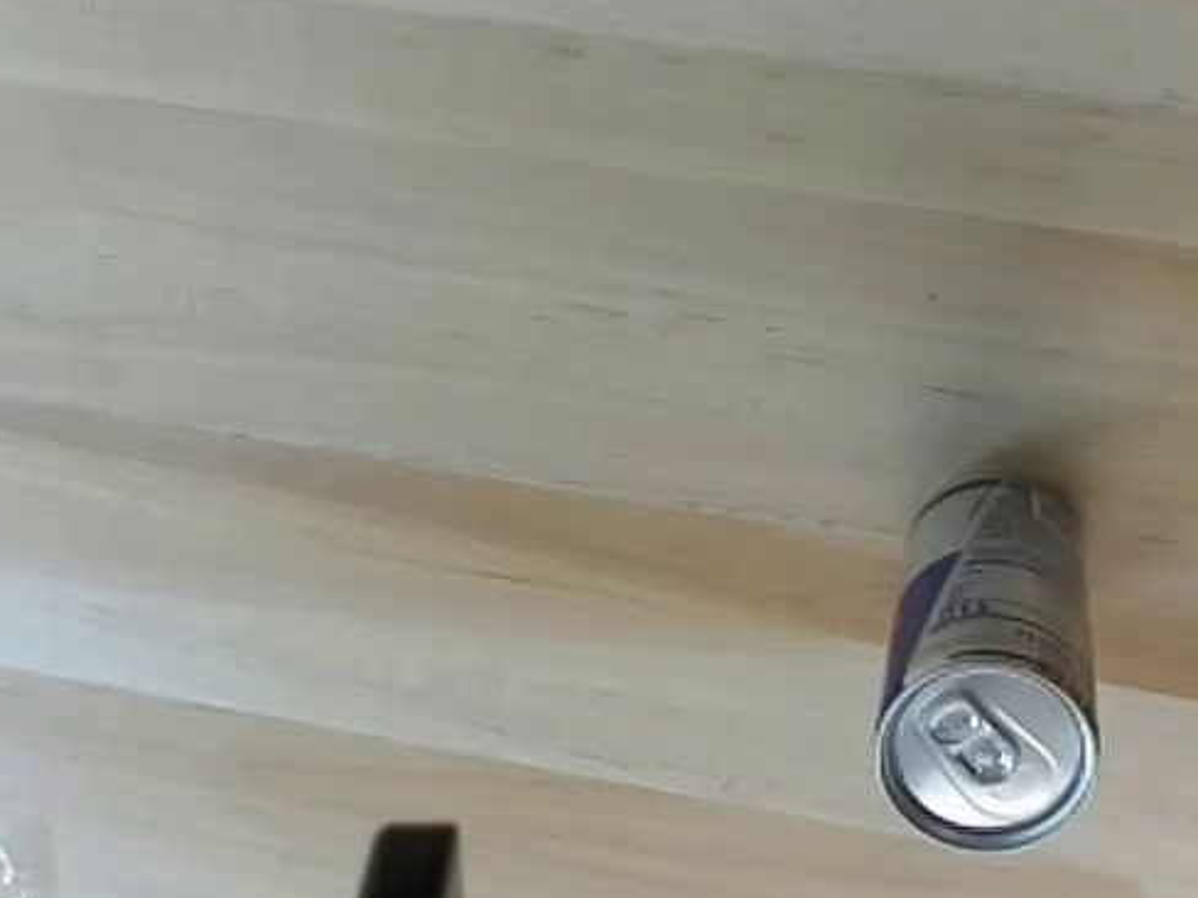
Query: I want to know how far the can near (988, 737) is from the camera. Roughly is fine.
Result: 17 inches
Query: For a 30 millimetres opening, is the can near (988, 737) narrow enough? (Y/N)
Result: N
